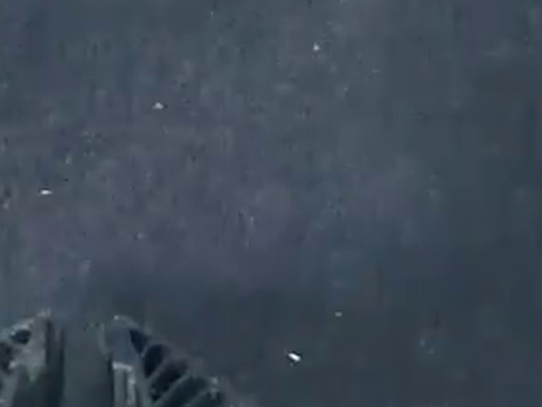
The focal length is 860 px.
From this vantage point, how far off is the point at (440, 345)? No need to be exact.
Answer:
The point at (440, 345) sits about 15 cm away.
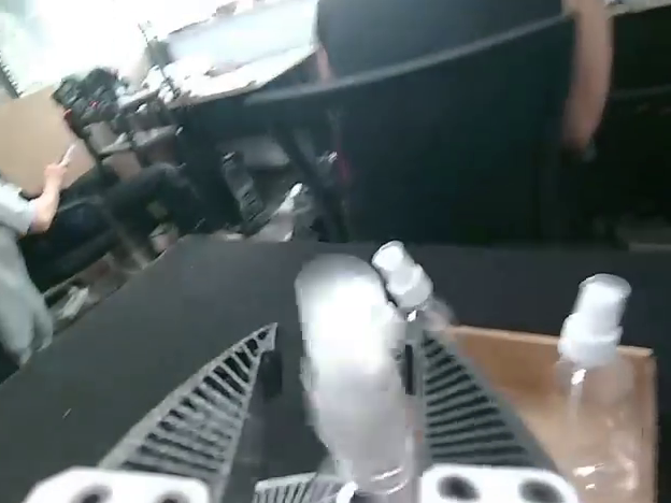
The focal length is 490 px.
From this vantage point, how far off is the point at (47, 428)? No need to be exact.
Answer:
The point at (47, 428) sits about 50 cm away.
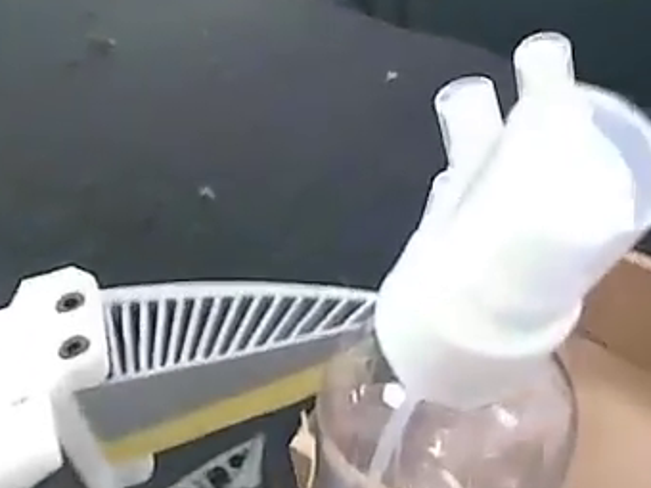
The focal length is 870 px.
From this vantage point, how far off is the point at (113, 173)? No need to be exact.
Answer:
The point at (113, 173) sits about 46 cm away.
